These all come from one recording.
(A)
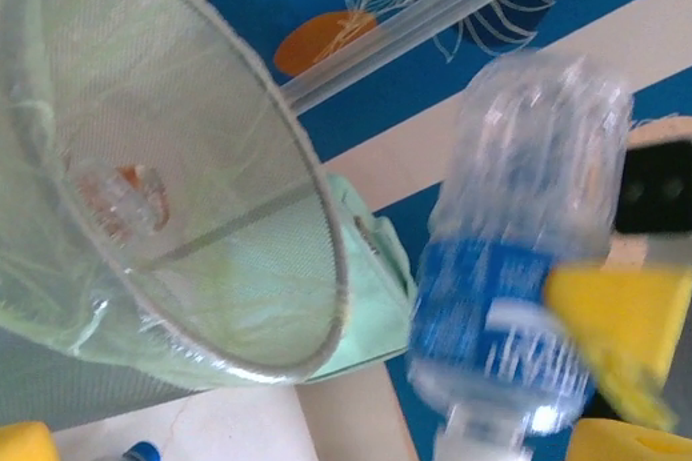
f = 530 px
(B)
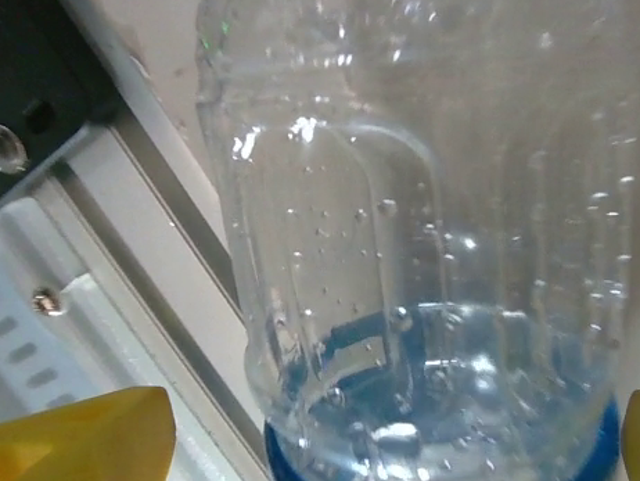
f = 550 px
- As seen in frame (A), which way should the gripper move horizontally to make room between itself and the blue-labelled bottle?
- Left.
